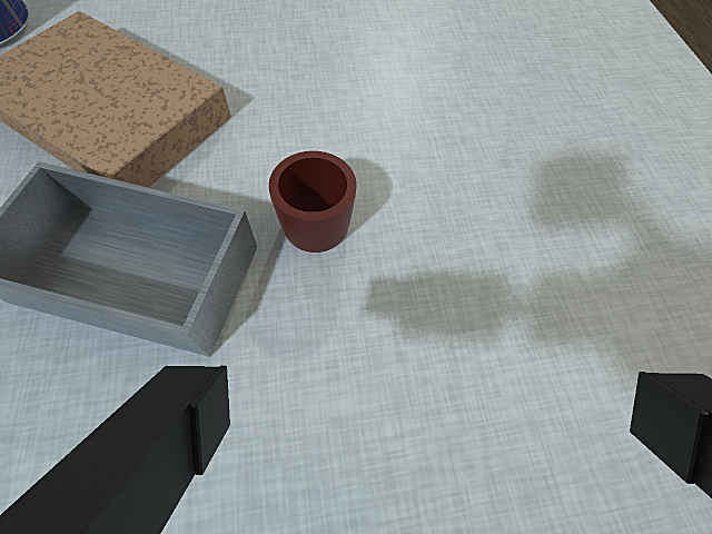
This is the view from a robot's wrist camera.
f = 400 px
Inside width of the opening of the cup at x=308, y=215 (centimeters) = 4
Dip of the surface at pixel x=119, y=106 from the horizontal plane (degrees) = 0
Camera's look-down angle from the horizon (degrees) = 63
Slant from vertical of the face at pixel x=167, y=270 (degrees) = 90
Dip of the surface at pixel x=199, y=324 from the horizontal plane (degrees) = 90
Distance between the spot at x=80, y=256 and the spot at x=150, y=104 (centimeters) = 10
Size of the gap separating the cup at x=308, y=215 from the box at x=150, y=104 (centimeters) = 8
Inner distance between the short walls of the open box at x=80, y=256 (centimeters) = 11
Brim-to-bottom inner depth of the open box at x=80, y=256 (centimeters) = 3
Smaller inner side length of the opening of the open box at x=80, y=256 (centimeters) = 6
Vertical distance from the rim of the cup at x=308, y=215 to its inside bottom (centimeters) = 3
